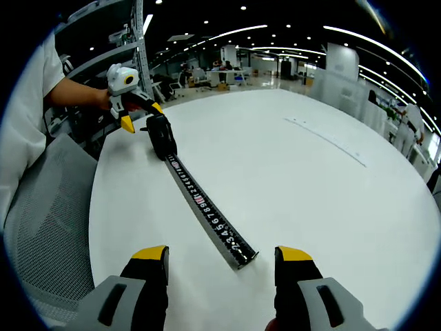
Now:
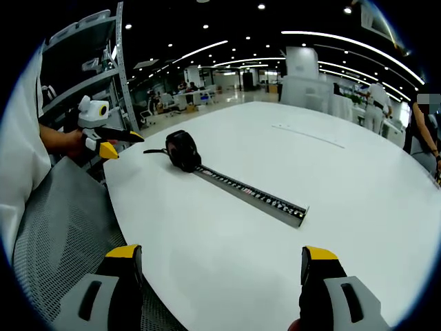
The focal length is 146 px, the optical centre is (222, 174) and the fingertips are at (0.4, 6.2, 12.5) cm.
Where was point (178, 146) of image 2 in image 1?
[151, 131]
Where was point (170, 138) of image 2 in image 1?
[149, 120]
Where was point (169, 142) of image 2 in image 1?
[148, 124]
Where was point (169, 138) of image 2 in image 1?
[149, 120]
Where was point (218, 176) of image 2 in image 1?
[182, 172]
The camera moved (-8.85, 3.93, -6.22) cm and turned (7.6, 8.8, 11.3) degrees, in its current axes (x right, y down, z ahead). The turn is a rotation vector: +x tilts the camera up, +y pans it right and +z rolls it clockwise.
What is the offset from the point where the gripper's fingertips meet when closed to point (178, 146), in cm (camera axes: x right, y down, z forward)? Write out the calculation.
In image 1: (151, 131)
Lens distortion: too large to triangulate
Depth ≈ 30.2 cm
Right of the camera ≈ -9.6 cm
Down from the camera ≈ -6.1 cm
Offset = (right, down, depth) - fingertips = (-9.6, -6.1, 30.2) - (0.4, 6.2, 12.5) = (-10.0, -12.3, 17.7) cm
Between the fingers? no
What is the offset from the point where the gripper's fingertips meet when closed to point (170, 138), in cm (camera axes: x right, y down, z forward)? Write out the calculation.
In image 1: (149, 120)
Lens distortion: too large to triangulate
Depth ≈ 30.8 cm
Right of the camera ≈ -11.7 cm
Down from the camera ≈ -8.2 cm
Offset = (right, down, depth) - fingertips = (-11.7, -8.2, 30.8) - (0.4, 6.2, 12.5) = (-12.1, -14.4, 18.3) cm
Between the fingers? no
